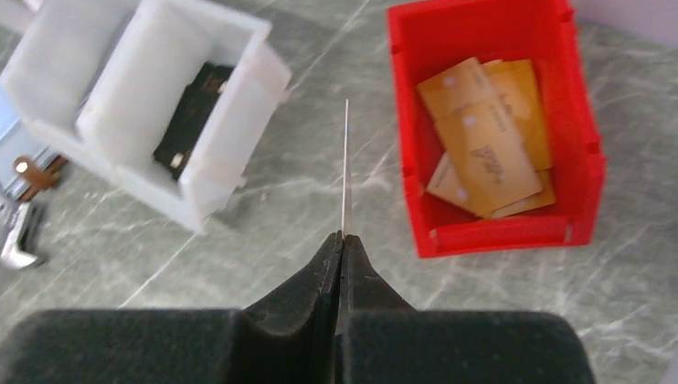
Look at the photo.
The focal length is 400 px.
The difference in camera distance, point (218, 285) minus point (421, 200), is 99 mm.
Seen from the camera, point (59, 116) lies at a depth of 430 mm.
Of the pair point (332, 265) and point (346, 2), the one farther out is point (346, 2).
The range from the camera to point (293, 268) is 354 mm.
